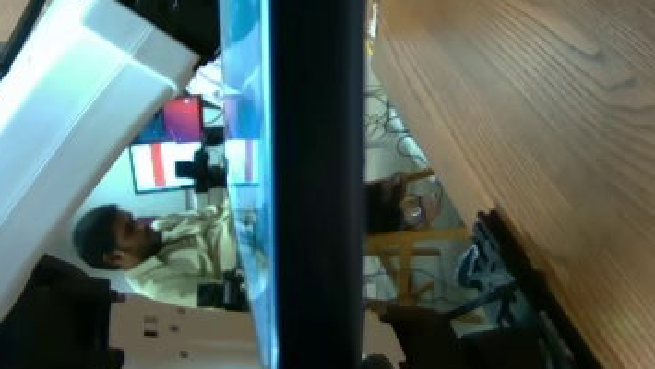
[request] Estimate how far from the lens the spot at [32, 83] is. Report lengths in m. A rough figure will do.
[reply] around 0.26 m
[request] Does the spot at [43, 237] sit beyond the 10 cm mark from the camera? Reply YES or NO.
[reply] YES
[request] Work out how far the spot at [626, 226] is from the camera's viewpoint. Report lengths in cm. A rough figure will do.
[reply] around 41 cm
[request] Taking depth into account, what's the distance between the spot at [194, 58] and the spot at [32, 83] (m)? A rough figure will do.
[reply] around 0.07 m
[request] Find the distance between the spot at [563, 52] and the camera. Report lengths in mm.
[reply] around 459 mm
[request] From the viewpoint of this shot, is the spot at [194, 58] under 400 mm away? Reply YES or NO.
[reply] YES
